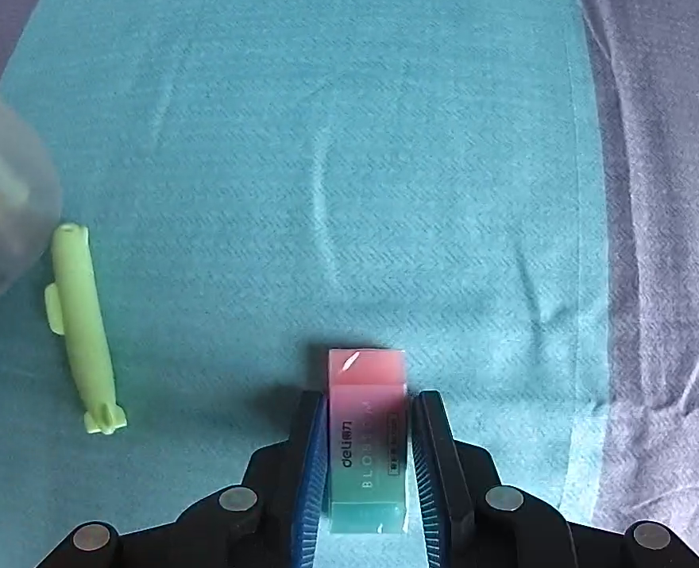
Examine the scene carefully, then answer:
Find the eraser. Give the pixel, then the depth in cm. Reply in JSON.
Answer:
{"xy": [367, 436], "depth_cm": 12.2}

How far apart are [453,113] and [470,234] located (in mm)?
42

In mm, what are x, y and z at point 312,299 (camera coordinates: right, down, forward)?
(-10, 4, 138)

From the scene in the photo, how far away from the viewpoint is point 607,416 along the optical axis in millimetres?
123

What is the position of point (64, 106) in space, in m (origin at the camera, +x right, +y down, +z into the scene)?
(-0.114, -0.069, 0.161)

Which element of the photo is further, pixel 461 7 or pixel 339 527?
pixel 461 7

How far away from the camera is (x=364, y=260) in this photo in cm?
13.9

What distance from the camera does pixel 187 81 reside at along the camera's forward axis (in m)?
0.158

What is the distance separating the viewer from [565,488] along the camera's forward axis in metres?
0.119

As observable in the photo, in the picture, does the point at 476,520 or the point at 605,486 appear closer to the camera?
the point at 476,520

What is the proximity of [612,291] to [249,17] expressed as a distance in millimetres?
159

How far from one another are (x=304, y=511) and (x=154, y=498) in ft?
0.232

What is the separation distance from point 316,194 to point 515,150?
0.064 metres

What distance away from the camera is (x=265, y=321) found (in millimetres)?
137

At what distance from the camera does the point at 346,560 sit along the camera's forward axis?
0.397 feet

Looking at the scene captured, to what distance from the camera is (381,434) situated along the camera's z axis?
12.2 cm

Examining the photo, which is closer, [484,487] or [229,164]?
[484,487]

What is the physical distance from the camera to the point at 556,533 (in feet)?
0.224
